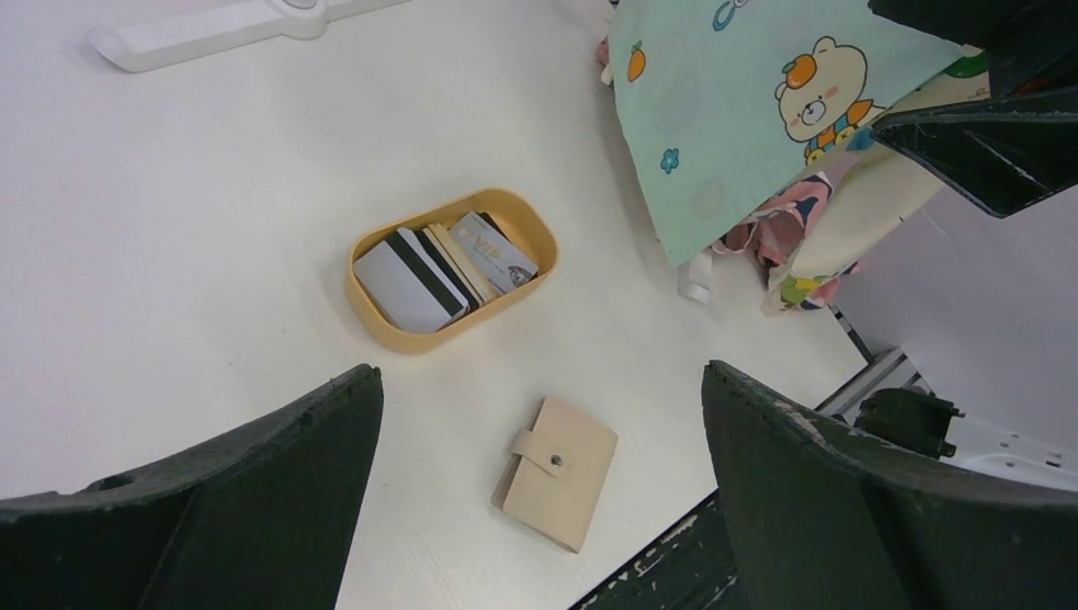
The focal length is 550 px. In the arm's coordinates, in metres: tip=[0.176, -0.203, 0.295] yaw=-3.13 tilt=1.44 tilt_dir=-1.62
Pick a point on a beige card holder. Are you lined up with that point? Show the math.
Beige card holder: pixel (563, 451)
Going straight down, the gripper lands at: (373, 533)
Error right in the picture ≈ 0.137 m
Error up in the picture ≈ 0.066 m
Picture right, in the arm's axes = (cos(yaw), sin(yaw)) = (cos(-3.13), sin(-3.13)) = (-1.000, -0.012)
Picture up, in the arm's axes = (-sin(yaw), cos(yaw)) = (0.012, -1.000)
Move = error right × picture right + error up × picture up = 0.137 × (-1.000, -0.012) + 0.066 × (0.012, -1.000) = (-0.136, -0.068) m
Target = tip + move = (0.176, -0.203) + (-0.136, -0.068) = (0.040, -0.271) m
Length of the move = √((-0.136)² + (-0.068)²) = 0.152 m
Lined up (within 0.02 m)? 0.152 ≥ 0.02, so no
